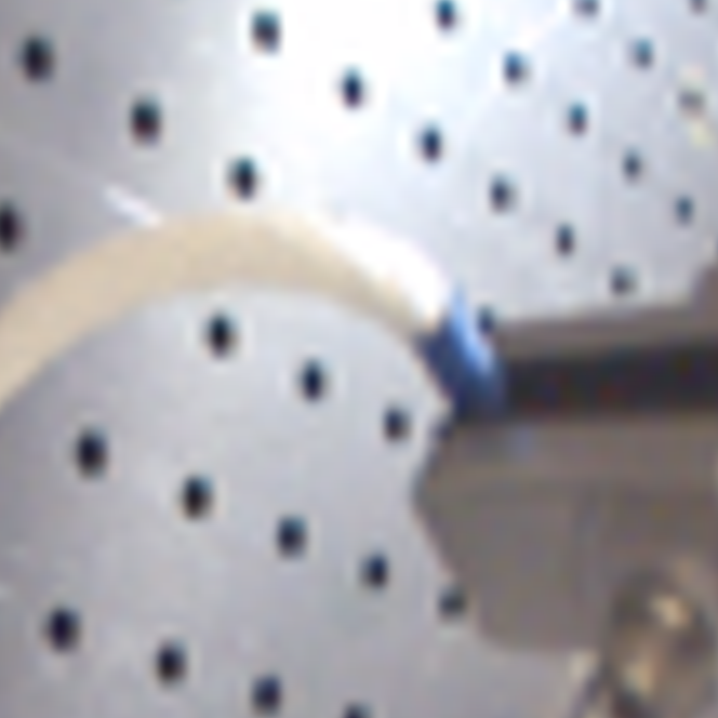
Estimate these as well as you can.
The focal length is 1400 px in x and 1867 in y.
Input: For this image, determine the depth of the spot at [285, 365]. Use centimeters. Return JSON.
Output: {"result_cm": 28.3}
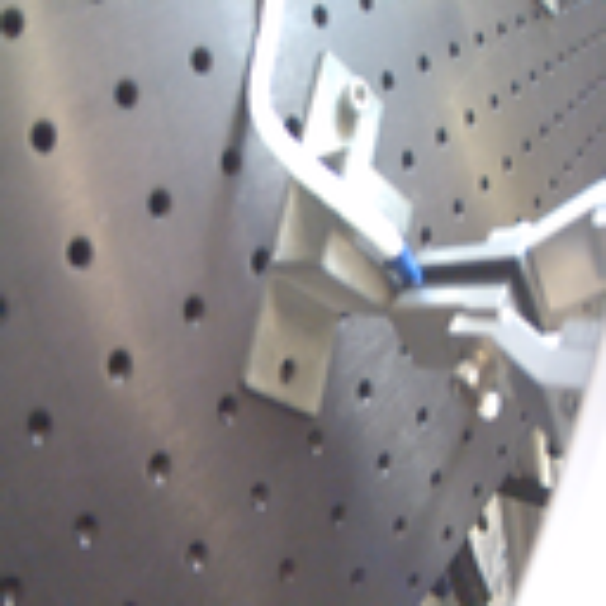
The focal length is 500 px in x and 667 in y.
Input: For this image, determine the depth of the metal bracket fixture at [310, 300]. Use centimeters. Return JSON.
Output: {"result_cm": 15.9}
